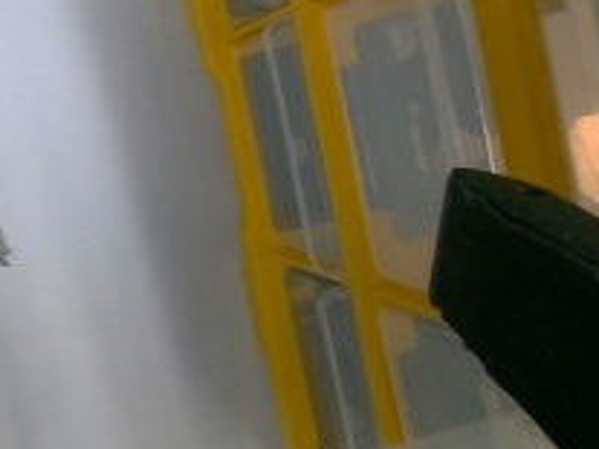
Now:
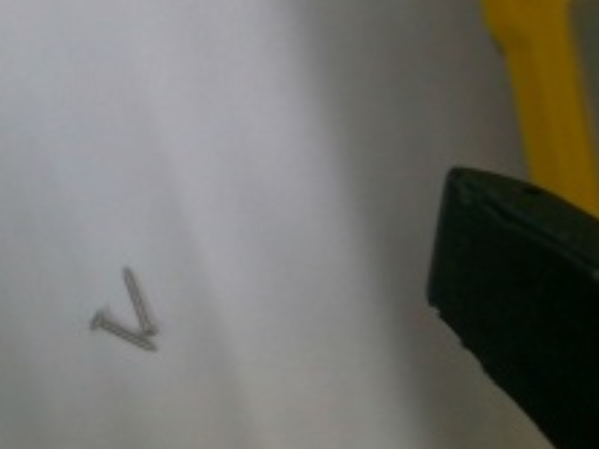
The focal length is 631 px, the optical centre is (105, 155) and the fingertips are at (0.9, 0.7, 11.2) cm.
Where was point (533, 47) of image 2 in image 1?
[223, 87]
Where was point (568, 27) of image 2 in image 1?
[240, 74]
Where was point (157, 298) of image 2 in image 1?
[10, 233]
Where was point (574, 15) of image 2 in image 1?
[242, 68]
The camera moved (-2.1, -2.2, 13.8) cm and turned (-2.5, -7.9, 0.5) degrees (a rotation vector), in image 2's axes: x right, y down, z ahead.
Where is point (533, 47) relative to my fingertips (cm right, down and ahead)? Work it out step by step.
Match in image 1: (223, 87)
Lens distortion: small
Corrected for the turn = (223, 87) rotated by (2.5, 7.9, -0.5) degrees = (316, 54)
Disparity in x = 316 - 533 = -217 px
Pixels from centre = 316 - 105 = 211 px
Depth = (focal length × move right - pixels from centre × move ahead) / disparity = (631 × (-2.1) - 211 × 13.8) / (-217) = (-1325.1 - 2911.8) / (-217) = -4236.9 / (-217) = 19.5 cm
Right of the camera ≈ 13.4 cm
Down from the camera ≈ -3.4 cm
Offset = (right, down, depth) - fingertips = (13.4, -3.4, 19.5) - (0.9, 0.7, 11.2) = (12.5, -4.1, 8.3) cm
Between the fingers? no
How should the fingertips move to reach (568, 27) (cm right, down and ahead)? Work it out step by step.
Match in image 1: (240, 74)
Lens distortion: small
Corrected for the turn = (240, 74) rotated by (2.5, 7.9, -0.5) degrees = (335, 40)
Disparity in x = 335 - 568 = -233 px
Pixels from centre = 335 - 105 = 230 px
Depth = (focal length × move right - pixels from centre × move ahead) / disparity = (631 × (-2.1) - 230 × 13.8) / (-233) = (-1325.1 - 3174) / (-233) = -4499.1 / (-233) = 19.3 cm
Right of the camera ≈ 14.3 cm
Down from the camera ≈ -4.0 cm
Offset = (right, down, depth) - fingertips = (14.3, -4.0, 19.3) - (0.9, 0.7, 11.2) = (13.4, -4.7, 8.1) cm
Between the fingers? no
